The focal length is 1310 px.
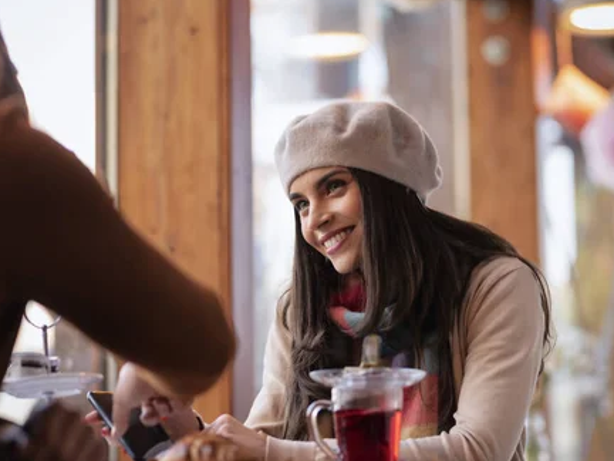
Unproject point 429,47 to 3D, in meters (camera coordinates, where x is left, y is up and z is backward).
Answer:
(-0.62, 0.91, -6.58)

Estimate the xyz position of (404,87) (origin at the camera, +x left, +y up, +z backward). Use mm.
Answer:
(-478, 701, -6450)

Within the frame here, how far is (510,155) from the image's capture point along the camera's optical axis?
6.02 metres

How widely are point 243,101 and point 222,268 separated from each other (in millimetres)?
510

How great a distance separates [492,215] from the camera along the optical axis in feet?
19.7

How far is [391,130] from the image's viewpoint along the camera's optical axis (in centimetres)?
250

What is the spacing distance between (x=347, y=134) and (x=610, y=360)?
6065mm

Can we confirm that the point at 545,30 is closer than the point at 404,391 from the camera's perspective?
No

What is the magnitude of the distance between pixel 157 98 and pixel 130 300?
7.63 ft

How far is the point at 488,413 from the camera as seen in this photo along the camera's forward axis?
215 centimetres

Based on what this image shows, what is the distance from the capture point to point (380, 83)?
21.2 ft

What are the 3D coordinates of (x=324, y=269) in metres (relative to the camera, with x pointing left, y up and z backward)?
(-0.04, -0.08, -2.62)

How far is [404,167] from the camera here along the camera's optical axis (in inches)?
98.7

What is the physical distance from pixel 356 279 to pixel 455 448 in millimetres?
588

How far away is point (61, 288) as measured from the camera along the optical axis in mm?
1427

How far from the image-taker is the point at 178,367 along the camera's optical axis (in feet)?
4.95

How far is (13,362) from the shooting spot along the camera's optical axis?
1.97 metres

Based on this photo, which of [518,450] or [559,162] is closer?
[518,450]

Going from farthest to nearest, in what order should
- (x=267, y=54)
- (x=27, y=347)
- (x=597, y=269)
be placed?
(x=597, y=269) > (x=267, y=54) > (x=27, y=347)

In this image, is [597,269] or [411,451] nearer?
[411,451]

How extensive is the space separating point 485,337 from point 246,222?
1618 mm

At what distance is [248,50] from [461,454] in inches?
80.0

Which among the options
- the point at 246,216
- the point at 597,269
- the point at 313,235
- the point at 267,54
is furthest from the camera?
the point at 597,269
